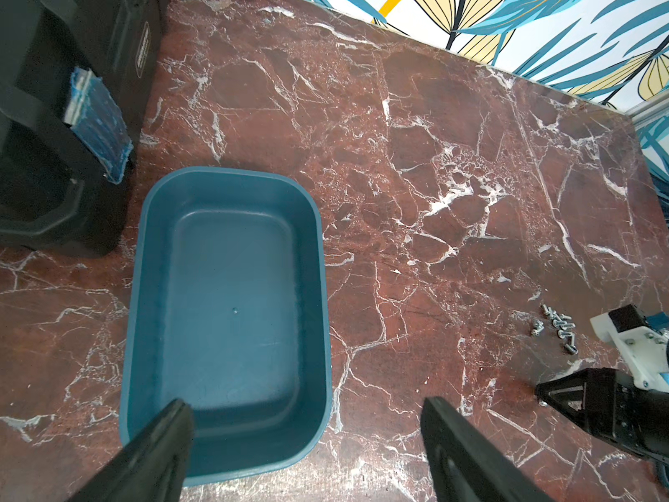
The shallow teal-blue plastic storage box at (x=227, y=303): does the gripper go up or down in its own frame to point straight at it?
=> down
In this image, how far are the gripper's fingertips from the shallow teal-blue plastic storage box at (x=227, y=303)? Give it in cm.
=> 22.1
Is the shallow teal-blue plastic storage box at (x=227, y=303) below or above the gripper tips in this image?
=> above
